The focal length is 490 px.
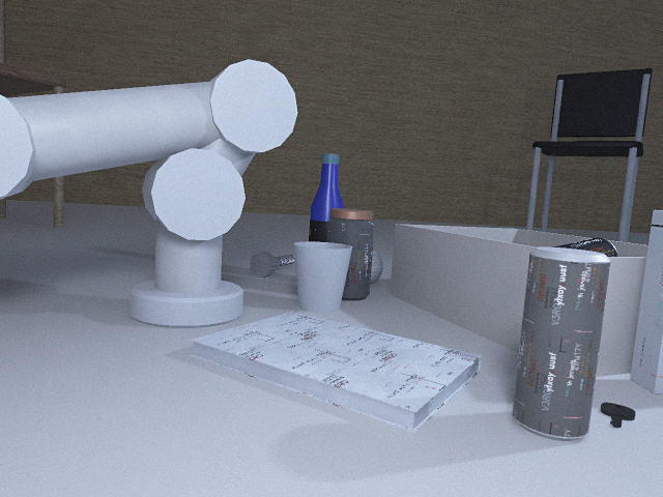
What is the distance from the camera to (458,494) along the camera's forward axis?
0.277m

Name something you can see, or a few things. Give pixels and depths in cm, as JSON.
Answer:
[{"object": "cup", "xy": [321, 274], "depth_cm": 65.8}, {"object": "bolt", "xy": [268, 263], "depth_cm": 89.6}, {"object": "key", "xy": [617, 413], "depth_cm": 39.4}, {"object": "can", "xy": [560, 342], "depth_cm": 33.8}]

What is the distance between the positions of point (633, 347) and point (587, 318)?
0.220 metres

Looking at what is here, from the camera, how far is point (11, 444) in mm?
299

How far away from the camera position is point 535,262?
13.86 inches

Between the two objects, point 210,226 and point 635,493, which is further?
point 210,226

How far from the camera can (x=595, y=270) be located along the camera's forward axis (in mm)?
331

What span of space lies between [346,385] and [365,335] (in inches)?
5.52

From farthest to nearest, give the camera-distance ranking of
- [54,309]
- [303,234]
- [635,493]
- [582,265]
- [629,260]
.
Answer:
[303,234]
[54,309]
[629,260]
[582,265]
[635,493]

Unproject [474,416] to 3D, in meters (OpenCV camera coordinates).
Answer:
(0.111, 0.130, 0.379)

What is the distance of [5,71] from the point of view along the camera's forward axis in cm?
135.1

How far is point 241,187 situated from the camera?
0.575m

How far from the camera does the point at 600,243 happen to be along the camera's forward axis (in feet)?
1.969

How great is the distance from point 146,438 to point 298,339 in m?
0.200

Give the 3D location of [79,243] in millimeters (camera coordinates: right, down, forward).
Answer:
(-621, -11, 1205)

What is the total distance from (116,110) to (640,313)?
1.823 ft

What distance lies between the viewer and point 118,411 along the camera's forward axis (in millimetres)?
350

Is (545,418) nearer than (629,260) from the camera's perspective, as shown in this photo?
Yes
